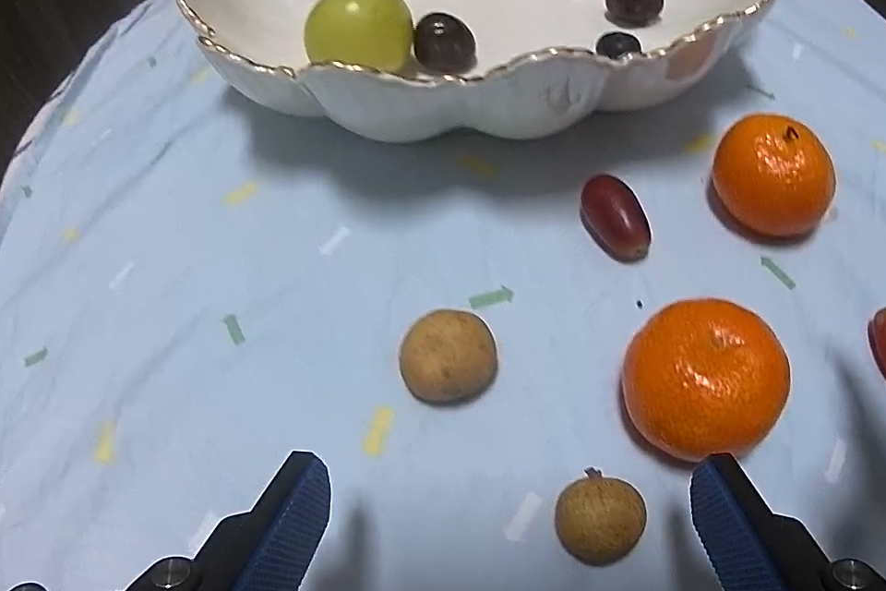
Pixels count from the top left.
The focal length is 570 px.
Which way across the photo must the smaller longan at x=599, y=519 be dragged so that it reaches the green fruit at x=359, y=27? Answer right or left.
Left.
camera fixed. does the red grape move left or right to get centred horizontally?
Left.
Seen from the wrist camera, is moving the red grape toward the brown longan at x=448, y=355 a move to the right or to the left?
Left.
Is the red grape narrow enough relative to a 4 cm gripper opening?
Yes.
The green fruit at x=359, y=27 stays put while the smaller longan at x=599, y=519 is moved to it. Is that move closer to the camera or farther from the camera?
Farther.
